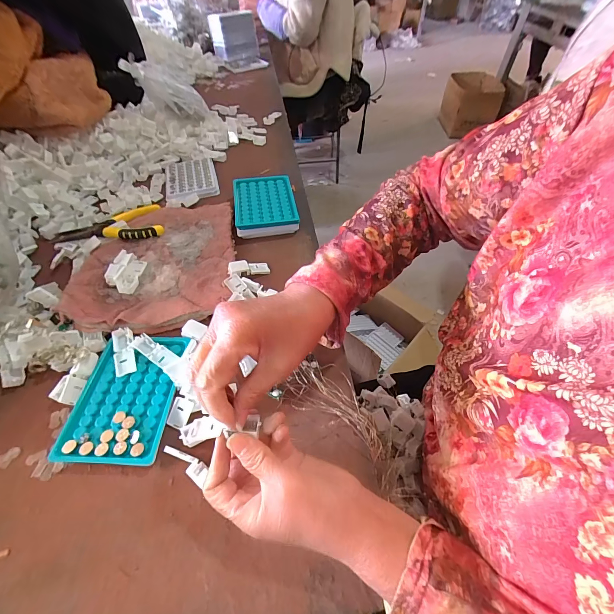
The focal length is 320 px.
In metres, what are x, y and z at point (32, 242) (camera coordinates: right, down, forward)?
(-0.430, -0.101, 0.498)

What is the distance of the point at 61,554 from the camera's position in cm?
25.0

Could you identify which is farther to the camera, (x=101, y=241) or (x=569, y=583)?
(x=101, y=241)

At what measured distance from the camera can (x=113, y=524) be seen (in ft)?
0.86

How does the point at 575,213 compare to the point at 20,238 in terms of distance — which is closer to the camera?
the point at 575,213

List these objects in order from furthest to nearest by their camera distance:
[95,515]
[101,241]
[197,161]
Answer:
[197,161] > [101,241] > [95,515]

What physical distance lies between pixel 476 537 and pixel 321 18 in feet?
5.95

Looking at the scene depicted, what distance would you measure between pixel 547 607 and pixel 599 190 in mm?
237

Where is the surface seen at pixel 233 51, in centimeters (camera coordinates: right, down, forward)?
(-23.0, -80.3, 99.9)

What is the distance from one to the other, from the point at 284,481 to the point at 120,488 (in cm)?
16.5

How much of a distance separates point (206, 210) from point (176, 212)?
48mm

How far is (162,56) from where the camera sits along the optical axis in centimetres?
92.7

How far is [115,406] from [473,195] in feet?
1.27

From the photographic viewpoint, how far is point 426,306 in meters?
1.43

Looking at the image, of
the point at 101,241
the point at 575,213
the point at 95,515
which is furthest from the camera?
the point at 101,241

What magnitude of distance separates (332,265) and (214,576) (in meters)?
0.26

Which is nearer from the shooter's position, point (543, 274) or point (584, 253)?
point (584, 253)

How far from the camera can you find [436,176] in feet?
1.02

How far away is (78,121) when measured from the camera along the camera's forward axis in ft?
1.80

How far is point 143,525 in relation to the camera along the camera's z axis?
26.1 cm

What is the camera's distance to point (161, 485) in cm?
27.8

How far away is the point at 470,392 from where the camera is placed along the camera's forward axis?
26.1cm

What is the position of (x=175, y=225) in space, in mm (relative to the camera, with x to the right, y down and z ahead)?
(-205, -128, 496)
